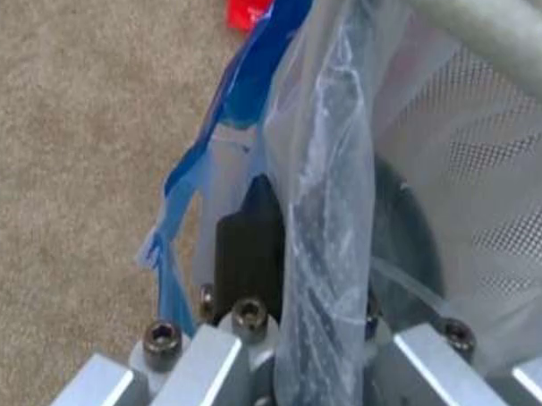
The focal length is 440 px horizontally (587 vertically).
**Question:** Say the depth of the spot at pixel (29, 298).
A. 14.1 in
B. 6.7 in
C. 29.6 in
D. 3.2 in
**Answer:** A.

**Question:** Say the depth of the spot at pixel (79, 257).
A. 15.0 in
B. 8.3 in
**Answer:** A.

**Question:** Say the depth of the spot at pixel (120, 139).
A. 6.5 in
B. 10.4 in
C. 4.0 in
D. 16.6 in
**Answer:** D.

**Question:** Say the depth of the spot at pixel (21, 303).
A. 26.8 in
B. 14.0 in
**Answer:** B.

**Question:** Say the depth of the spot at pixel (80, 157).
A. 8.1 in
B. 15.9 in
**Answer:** B.

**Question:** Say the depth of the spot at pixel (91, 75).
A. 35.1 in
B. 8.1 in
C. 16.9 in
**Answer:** C.

